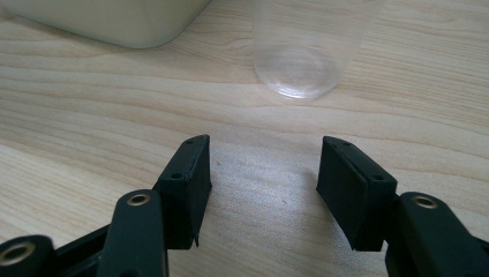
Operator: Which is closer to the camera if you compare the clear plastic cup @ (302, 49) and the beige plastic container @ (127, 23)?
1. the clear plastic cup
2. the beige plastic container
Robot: 1
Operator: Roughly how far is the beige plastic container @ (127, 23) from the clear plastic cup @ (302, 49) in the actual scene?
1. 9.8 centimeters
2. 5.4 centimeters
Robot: 1
